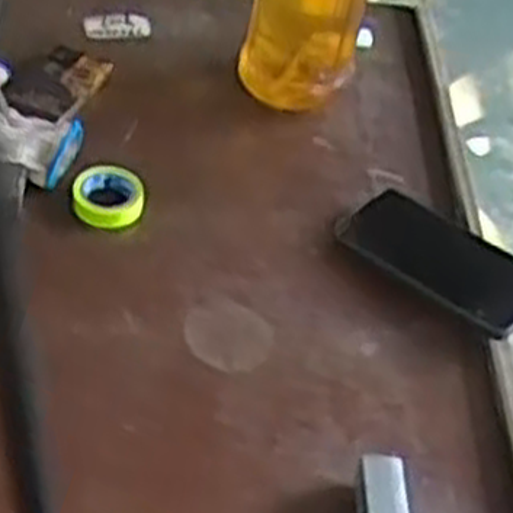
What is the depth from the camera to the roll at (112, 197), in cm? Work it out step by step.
Edge pixels: (70, 197), (145, 197)
Real span across the line of sight ≈ 6.0 cm
Apparent span = 145 − 70 = 75 px
Focal length ≈ 1150 px
Distance from the camera = focal length × real span / apparent span = 1150 × 6.0 / 75 = 92.0 cm
